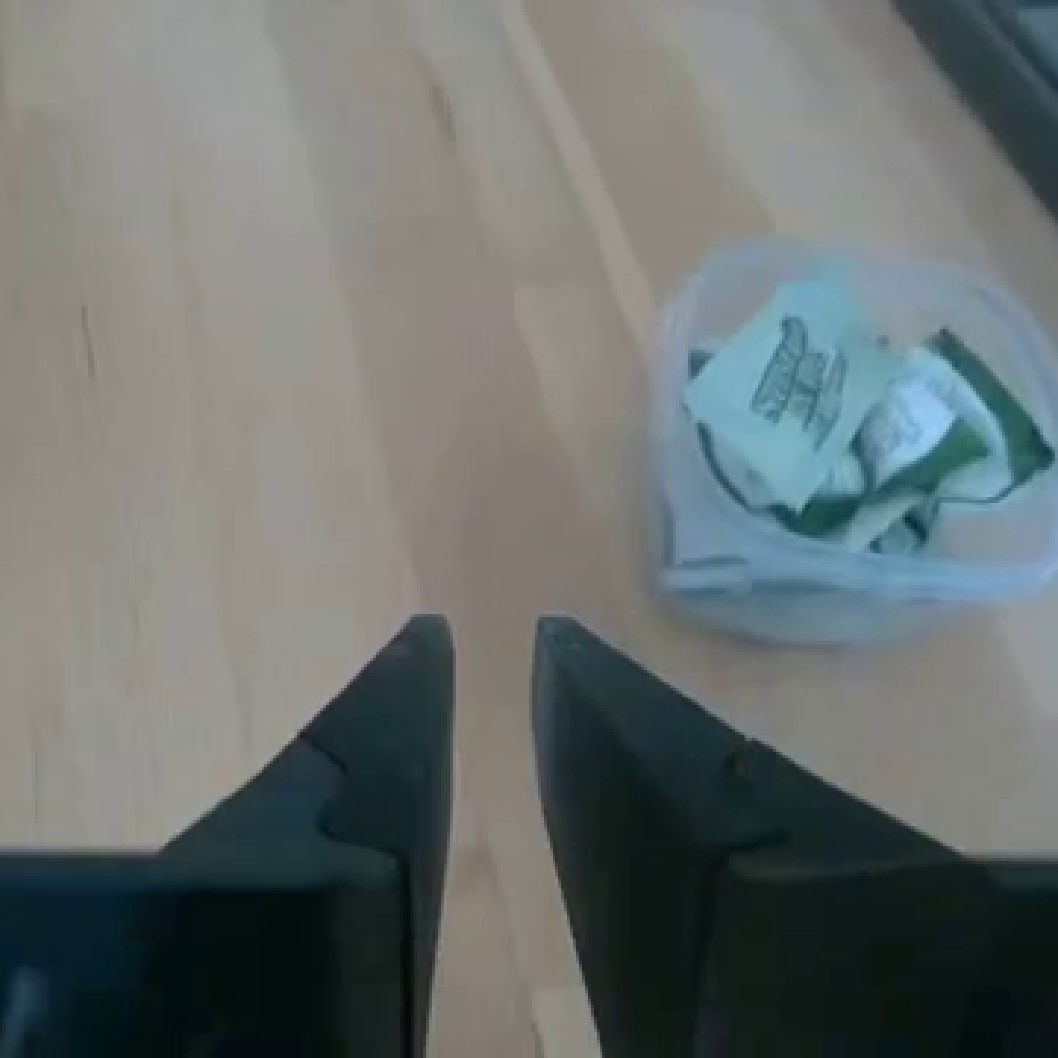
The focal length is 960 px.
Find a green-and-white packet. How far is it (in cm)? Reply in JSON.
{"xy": [789, 386], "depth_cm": 20.4}
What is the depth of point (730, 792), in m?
0.066
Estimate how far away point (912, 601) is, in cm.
21.9
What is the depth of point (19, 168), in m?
0.300
